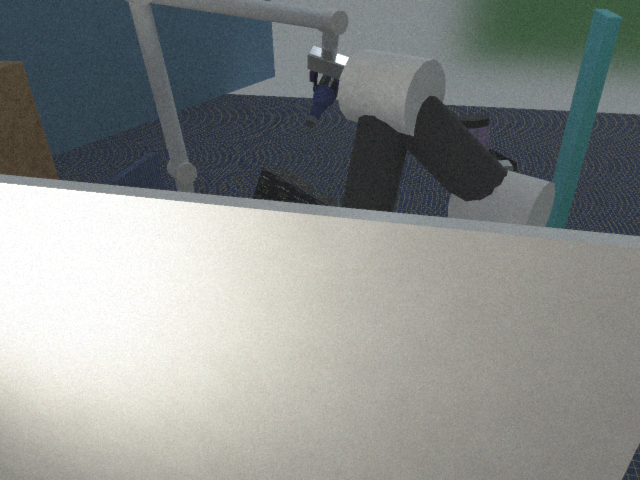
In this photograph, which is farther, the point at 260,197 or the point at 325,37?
the point at 325,37

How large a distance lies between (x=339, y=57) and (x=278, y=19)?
216 millimetres

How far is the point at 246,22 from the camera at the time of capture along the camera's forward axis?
5.809 m

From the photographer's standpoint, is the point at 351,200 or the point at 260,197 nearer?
the point at 351,200

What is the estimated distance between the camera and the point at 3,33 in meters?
3.682

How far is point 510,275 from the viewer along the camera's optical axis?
0.447m

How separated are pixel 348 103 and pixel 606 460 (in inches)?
21.65

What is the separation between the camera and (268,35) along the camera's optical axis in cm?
619.9

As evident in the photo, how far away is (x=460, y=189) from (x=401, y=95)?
16.5cm

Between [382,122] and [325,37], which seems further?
[325,37]

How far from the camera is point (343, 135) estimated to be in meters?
4.560

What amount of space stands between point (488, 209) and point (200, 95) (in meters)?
5.262

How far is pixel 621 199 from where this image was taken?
133.09 inches

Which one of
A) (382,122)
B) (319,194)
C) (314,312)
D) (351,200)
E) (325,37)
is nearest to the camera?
(314,312)

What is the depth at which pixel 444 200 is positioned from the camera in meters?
3.417

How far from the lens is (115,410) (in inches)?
27.97

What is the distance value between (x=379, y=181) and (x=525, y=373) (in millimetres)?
349

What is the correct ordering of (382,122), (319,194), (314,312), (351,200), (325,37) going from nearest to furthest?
(314,312) < (382,122) < (351,200) < (319,194) < (325,37)

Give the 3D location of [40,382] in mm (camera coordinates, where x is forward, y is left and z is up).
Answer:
(720, 403, -205)

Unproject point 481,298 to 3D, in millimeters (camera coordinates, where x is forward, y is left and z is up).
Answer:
(467, -151, -55)

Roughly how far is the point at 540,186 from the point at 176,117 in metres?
0.821

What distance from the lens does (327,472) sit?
26.17 inches

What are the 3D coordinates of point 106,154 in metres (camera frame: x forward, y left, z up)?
(4.267, 1.822, 0.730)
